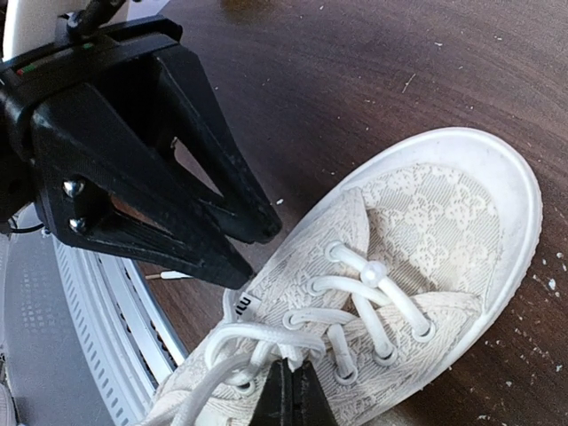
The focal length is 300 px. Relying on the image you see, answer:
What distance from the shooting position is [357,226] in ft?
0.38

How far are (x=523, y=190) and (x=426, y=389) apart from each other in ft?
0.35

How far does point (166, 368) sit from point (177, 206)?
18.1 centimetres

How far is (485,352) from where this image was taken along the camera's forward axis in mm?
116

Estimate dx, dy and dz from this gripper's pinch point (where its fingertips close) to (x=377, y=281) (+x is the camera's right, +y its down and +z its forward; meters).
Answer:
(0.029, -0.030, 0.008)

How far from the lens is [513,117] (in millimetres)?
140

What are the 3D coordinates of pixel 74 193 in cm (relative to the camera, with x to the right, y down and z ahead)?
(-6.6, -0.5, 7.7)

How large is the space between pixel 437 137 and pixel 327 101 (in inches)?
4.21

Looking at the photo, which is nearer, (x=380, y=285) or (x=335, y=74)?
(x=380, y=285)

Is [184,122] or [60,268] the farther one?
[60,268]

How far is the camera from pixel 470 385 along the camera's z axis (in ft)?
0.37

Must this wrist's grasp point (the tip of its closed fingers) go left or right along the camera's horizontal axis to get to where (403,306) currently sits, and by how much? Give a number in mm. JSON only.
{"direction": "right", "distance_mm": 37}

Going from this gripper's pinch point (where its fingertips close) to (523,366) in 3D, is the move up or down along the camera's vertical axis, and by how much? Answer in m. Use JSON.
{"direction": "down", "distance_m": 0.023}

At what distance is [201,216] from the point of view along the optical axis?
84 millimetres

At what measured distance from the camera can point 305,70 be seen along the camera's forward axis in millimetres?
220

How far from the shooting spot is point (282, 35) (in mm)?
247

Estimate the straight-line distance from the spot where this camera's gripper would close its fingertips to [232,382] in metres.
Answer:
0.02

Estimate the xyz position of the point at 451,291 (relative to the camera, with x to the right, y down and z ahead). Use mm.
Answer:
(62, 30, 100)

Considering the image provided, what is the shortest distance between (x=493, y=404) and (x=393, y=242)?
104mm

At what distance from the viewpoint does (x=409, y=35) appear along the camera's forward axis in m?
0.19

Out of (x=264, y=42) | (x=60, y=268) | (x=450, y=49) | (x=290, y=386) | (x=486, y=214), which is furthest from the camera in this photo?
(x=60, y=268)

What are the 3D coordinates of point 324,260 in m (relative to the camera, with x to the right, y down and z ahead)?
(0.014, 0.020, 0.118)

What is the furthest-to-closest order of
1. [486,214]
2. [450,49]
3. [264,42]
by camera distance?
[264,42]
[450,49]
[486,214]

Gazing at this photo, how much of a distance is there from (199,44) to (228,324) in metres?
0.33

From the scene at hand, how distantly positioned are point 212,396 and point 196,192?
8.2 cm

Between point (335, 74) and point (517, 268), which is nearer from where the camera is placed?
point (517, 268)

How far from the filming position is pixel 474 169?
0.328 ft
